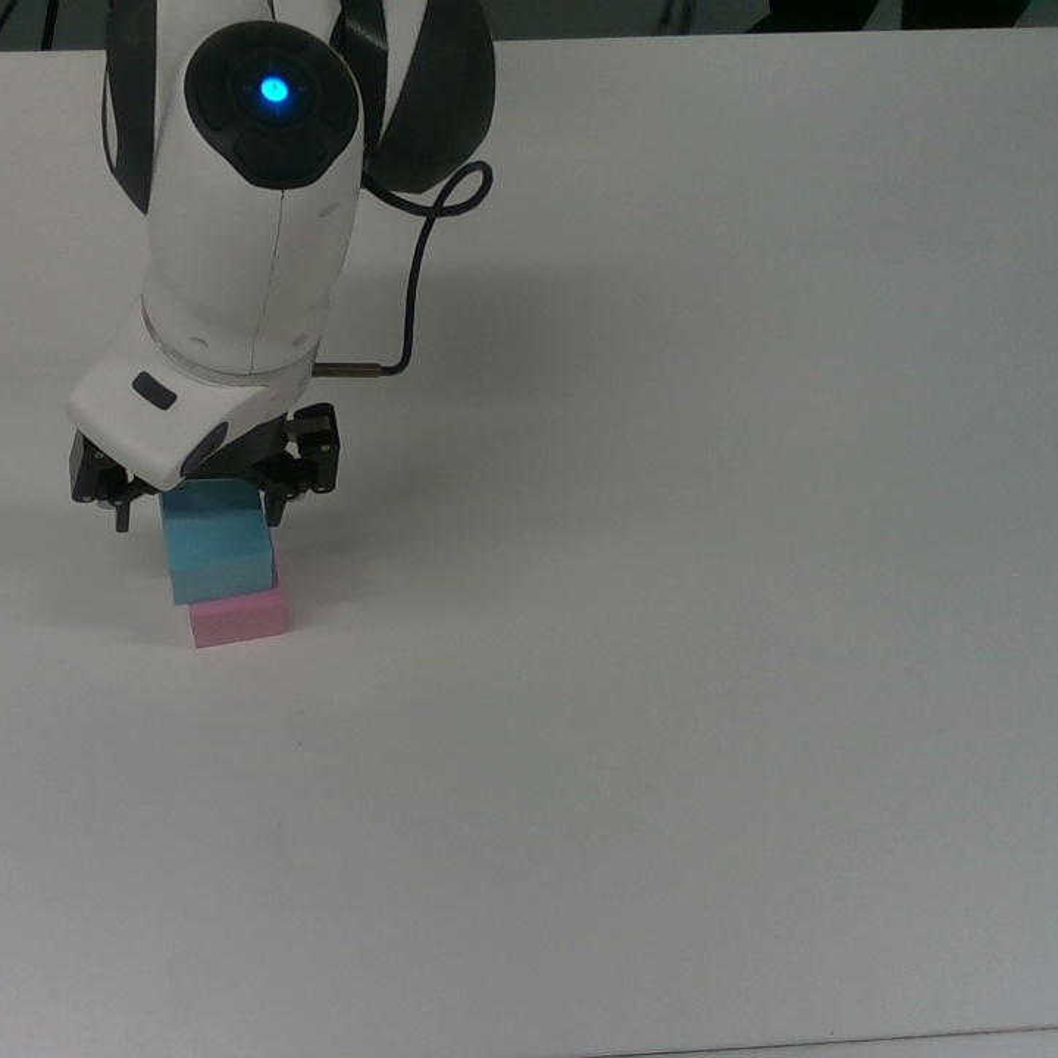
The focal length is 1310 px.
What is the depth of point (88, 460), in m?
0.700
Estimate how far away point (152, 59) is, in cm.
54.9
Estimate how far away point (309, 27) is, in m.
0.564
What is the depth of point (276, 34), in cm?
50.7
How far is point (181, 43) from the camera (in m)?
0.531
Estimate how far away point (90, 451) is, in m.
0.695
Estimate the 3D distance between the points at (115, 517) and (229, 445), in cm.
14.2
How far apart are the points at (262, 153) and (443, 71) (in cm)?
13.1
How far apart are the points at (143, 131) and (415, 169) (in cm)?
13.3
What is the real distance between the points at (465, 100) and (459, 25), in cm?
3.2
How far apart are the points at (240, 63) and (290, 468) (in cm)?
30.6
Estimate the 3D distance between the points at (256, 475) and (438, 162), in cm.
21.0
